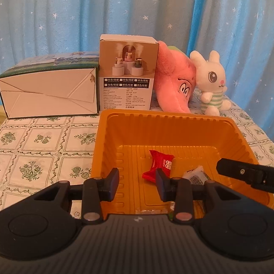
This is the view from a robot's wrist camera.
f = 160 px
Measured in 3D, the distance from the white rabbit plush @ (x=211, y=82) to the white packet @ (x=194, y=175) is 257 mm.
Looking through the camera, the white rabbit plush @ (x=211, y=82) is about 362 mm away.
The camera is separated from the low white box @ (x=47, y=92) by 316 mm.
The distance from the camera to the spot at pixel (x=91, y=203) comes out to 70 mm.
In this photo, of the spot at pixel (x=220, y=114) and the white packet @ (x=194, y=175), the more distant one is the spot at pixel (x=220, y=114).
The camera is separated from the orange plastic tray @ (x=163, y=128) by 293 mm.
